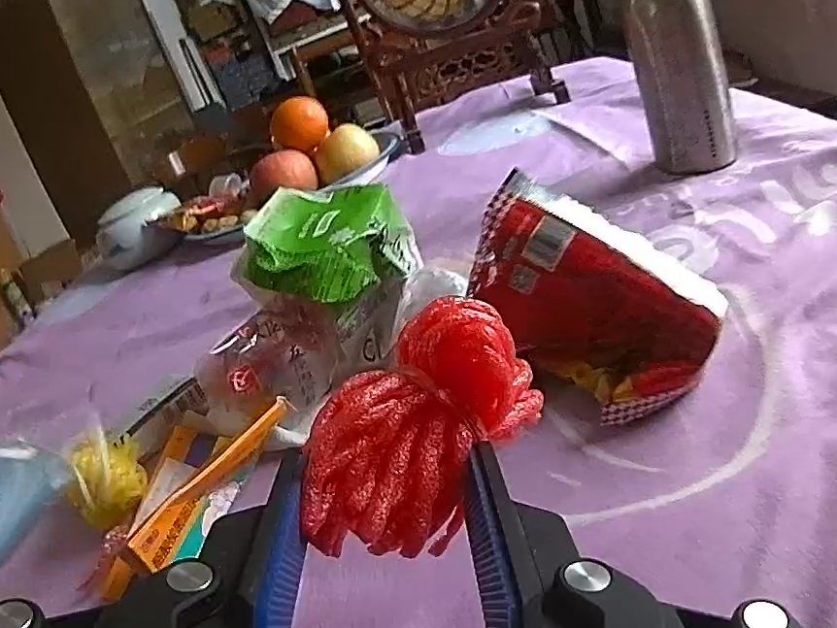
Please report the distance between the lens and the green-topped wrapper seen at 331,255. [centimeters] 25.8 centimeters
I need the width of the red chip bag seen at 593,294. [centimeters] 7.0 centimeters
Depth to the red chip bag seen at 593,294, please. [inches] 8.9 inches
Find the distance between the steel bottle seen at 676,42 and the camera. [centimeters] 35.5 centimeters
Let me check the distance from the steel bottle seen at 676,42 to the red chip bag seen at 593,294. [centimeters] 25.5 centimeters
